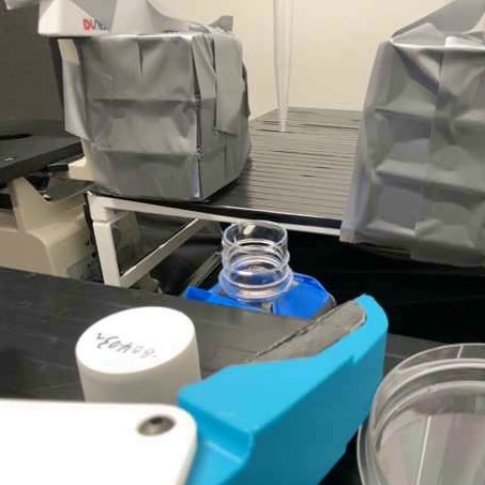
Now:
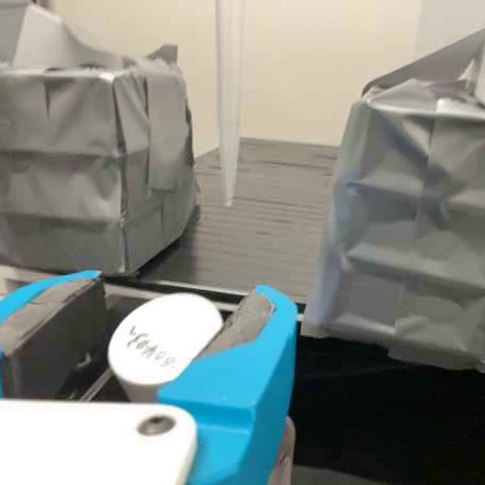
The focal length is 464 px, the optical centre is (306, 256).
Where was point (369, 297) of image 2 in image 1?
[394, 205]
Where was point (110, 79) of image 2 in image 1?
[189, 38]
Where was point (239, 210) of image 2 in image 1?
[285, 160]
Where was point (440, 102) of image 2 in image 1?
[448, 39]
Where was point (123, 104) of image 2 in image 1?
[198, 59]
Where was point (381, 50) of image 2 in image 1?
[415, 17]
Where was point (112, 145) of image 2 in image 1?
[190, 92]
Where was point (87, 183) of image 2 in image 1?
[170, 124]
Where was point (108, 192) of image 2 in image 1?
[187, 131]
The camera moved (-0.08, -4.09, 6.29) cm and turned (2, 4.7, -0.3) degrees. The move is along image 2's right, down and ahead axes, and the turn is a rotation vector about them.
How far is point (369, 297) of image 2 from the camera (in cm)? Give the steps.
In image 1: (394, 205)
Lens distortion: small
Corrected for the turn = (394, 205) rotated by (-2, -4.7, 0.3) degrees = (355, 222)
Shift in y = 222 - 297 = -75 px
Pixels from centre = 222 - 256 = -34 px
Depth = (focal length * move down - pixels from centre * move ahead) / shift = (464 * (-4.09) - (-34) * 6.29) / (-75) = (-1897.76 - (-213.86)) / (-75) = -1683.9 / (-75) = 22.5 cm
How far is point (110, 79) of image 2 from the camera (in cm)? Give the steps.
In image 1: (189, 38)
Lens distortion: small
Corrected for the turn = (189, 38) rotated by (-2, -4.7, 0.3) degrees = (151, 52)
Shift in x = 151 - 110 = 41 px
Pixels from centre = 151 - 306 = -155 px
Depth = (focal length * move right - pixels from centre * move ahead) / shift = (464 * (-0.08) - (-155) * 6.29) / 41 = (-37.12 - (-974.95)) / 41 = 937.83 / 41 = 22.9 cm
